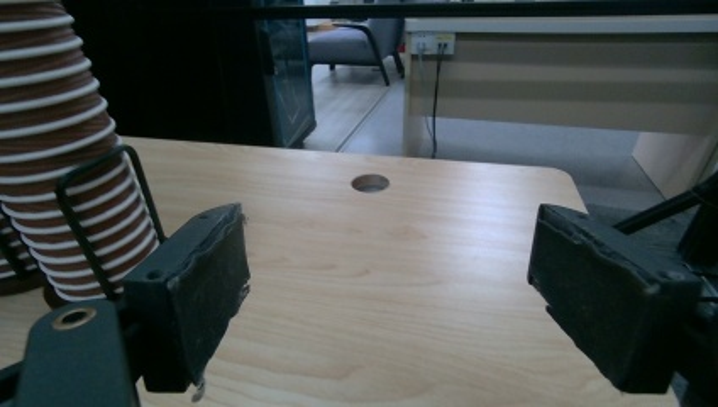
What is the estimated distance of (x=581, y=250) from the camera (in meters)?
0.08

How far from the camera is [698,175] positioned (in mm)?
1445

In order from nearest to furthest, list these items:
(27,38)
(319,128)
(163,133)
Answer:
(27,38) → (163,133) → (319,128)

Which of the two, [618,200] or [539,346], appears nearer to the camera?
[539,346]

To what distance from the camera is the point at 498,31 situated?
1.40m

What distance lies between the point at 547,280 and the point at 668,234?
1.70 metres

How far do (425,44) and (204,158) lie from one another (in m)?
1.21

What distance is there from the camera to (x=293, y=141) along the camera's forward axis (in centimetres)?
206.6

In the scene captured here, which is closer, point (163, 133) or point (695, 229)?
point (695, 229)

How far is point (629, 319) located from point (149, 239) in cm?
34.4

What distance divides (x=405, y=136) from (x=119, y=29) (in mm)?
1234

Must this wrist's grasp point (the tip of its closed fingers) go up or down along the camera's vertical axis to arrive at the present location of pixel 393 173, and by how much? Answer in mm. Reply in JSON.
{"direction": "up", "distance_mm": 50}

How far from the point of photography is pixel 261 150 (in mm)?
586

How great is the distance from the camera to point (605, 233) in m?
0.08

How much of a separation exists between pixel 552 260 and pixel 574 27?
5.219 ft

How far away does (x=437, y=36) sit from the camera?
57.71 inches

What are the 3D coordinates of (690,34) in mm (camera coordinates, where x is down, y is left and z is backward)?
(-585, -1148, -1263)

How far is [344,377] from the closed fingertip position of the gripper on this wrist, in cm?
17.4

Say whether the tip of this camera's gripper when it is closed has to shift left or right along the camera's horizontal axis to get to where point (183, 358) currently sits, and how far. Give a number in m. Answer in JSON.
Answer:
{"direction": "left", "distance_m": 0.041}

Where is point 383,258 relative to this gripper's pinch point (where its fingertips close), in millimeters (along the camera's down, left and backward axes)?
(43, -16, -238)

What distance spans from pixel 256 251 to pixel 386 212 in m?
0.15

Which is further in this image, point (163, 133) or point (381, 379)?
point (163, 133)

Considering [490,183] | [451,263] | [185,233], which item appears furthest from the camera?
[490,183]

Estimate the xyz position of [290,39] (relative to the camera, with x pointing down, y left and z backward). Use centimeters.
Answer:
(-83.8, 34.1, -186.7)

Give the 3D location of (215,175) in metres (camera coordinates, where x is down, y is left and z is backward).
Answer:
(-0.041, 0.199, -0.517)

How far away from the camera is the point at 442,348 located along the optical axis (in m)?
0.26

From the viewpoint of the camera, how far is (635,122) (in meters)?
1.45
